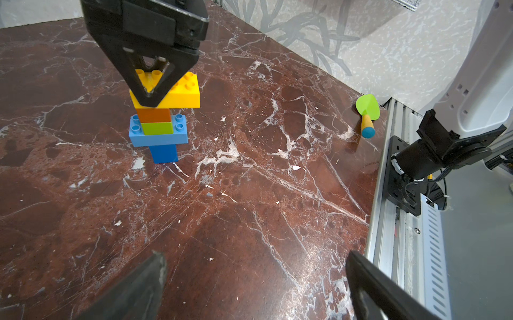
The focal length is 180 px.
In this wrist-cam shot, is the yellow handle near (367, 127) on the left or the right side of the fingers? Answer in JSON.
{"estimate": "right"}
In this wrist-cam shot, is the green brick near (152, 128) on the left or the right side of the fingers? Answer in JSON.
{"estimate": "left"}
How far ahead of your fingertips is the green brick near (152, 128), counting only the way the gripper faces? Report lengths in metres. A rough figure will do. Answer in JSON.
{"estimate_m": 0.14}
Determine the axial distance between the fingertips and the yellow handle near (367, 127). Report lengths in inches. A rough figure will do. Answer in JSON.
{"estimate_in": 13}
